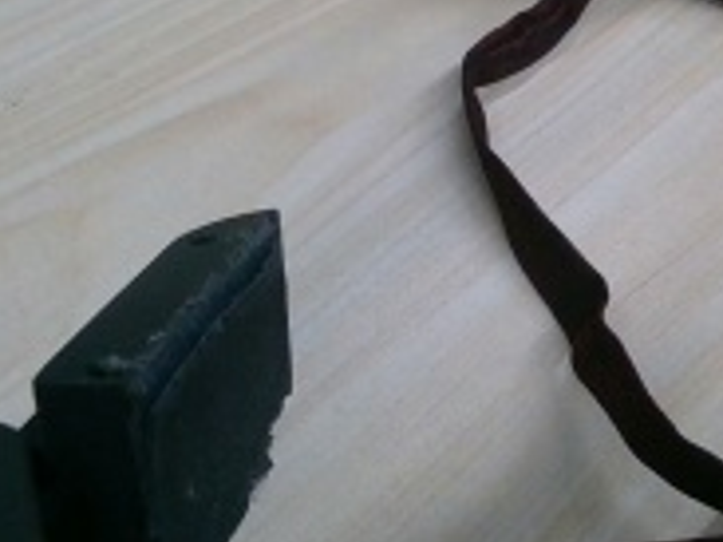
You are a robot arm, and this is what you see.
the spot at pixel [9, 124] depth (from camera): 7.7 inches
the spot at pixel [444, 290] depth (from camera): 6.8 inches
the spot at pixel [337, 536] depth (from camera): 6.0 inches
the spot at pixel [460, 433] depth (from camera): 6.3 inches
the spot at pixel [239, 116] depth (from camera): 7.7 inches
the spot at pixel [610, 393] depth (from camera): 6.1 inches
